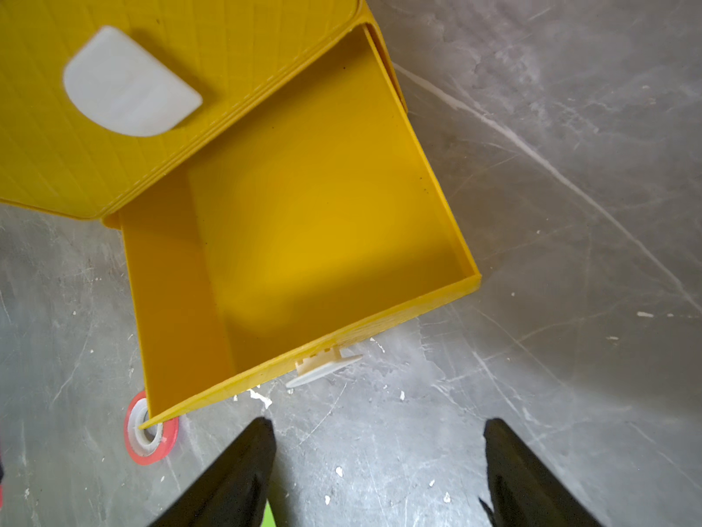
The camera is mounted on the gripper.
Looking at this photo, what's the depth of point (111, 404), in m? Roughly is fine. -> 0.27 m
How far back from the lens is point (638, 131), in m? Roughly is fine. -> 0.14 m
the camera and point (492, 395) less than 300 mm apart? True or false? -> True
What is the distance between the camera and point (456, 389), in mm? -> 160 mm
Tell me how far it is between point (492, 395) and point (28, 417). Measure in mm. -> 428 mm
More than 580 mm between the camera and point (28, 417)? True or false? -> False
